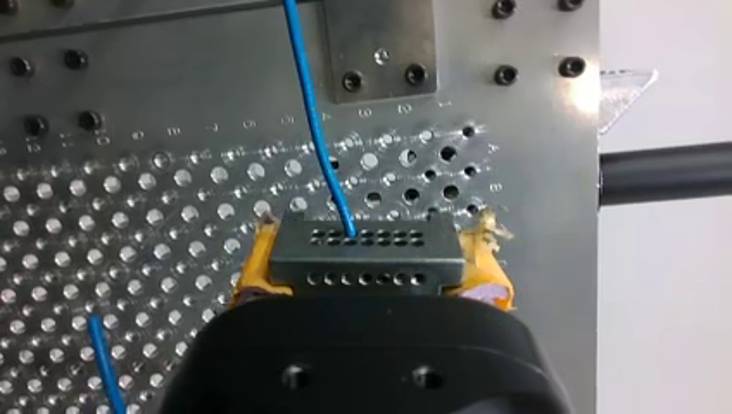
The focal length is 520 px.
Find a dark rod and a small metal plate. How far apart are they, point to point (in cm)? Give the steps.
Dark rod: at (679, 173), depth ≈ 28.4 cm
Small metal plate: at (380, 30), depth ≈ 24.6 cm
Gap in the image plane ≈ 17.7 cm
Depth gap = 28.4 − 24.6 = 3.8 cm
Distance = √(gap in the image plane² + depth gap²) = √(17.7² + 3.8²) = 18.1 cm
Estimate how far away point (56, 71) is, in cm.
26.9
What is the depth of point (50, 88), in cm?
27.1
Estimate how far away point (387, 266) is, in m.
0.11
